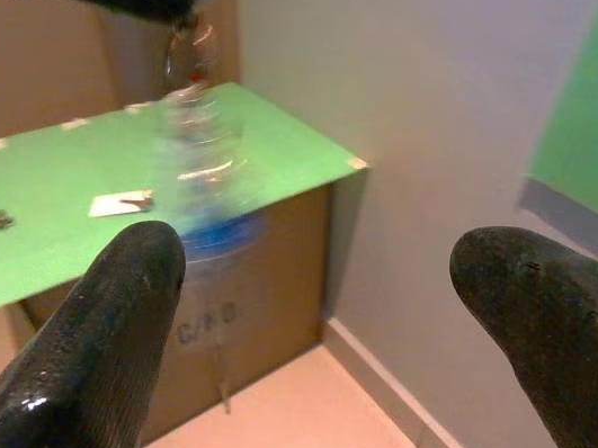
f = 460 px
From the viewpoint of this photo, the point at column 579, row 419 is 6.9 cm away.
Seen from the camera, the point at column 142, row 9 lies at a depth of 15.9 cm.
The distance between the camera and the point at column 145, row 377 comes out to 7.5 cm.
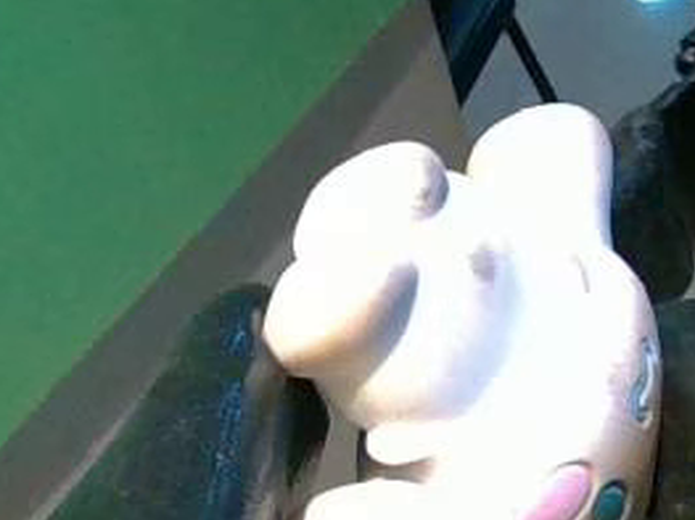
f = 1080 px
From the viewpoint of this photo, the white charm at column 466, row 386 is 8.2 cm away.
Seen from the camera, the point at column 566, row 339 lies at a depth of 8.3 cm.
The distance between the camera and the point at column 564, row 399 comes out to 8.0 cm.
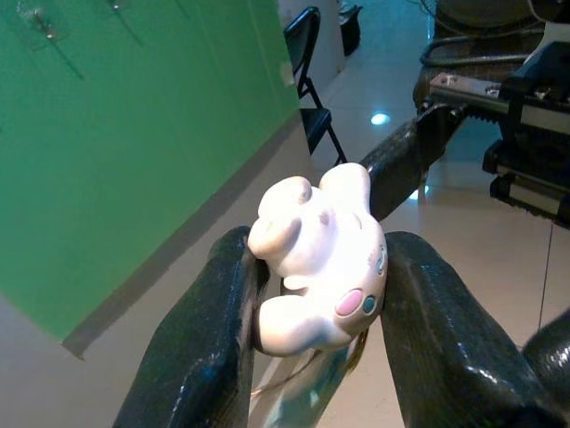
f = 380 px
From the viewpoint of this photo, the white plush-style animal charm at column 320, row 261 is 8.4 cm away.
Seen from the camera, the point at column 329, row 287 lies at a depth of 7.8 cm.
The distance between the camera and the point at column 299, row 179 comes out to 9.3 cm.
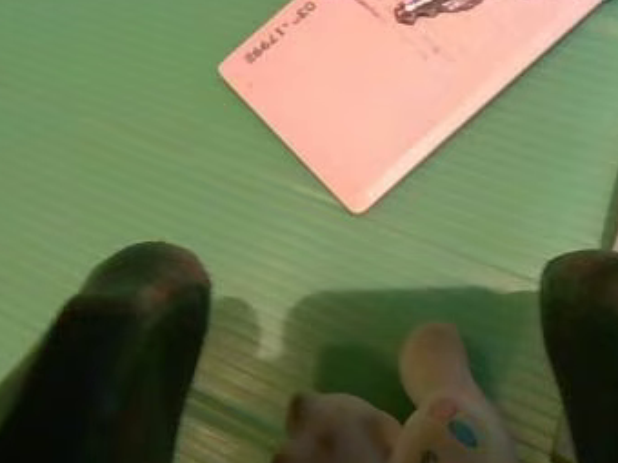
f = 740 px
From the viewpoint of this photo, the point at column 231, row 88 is 16.3 cm away.
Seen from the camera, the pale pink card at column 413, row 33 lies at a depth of 15.2 cm.
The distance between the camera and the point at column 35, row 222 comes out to 16.6 cm.
